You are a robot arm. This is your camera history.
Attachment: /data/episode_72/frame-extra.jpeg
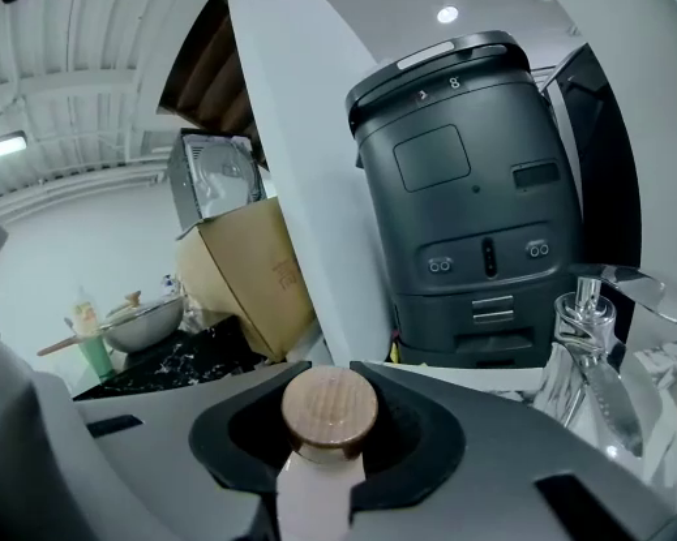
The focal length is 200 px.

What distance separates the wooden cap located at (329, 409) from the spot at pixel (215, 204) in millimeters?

about 1418 mm

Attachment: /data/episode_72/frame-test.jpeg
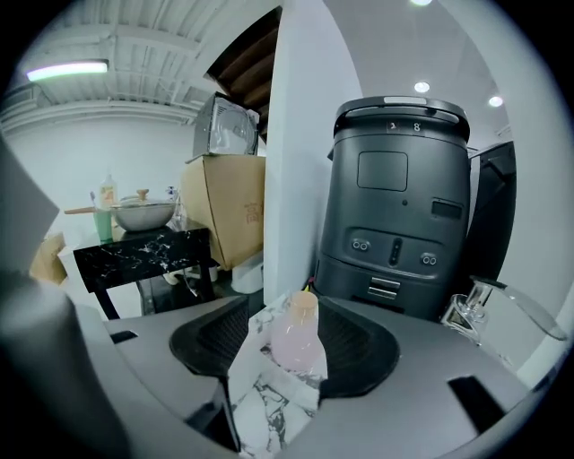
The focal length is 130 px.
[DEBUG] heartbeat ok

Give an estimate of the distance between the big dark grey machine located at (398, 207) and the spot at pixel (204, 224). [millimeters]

about 732 mm

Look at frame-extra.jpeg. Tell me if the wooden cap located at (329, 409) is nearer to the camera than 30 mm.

no

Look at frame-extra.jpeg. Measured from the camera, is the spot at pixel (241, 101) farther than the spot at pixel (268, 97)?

yes

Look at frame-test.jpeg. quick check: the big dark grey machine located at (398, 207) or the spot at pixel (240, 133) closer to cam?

the big dark grey machine located at (398, 207)

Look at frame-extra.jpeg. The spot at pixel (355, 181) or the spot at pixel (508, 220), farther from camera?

the spot at pixel (355, 181)

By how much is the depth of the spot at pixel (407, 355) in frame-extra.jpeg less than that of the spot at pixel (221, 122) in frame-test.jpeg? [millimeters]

383 mm

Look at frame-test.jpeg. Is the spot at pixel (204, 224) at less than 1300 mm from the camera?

yes

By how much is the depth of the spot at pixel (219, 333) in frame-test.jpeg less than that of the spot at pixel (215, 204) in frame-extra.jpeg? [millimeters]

1077 mm

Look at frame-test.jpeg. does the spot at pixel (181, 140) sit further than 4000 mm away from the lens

no

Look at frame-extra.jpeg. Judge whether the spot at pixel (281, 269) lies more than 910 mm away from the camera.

no

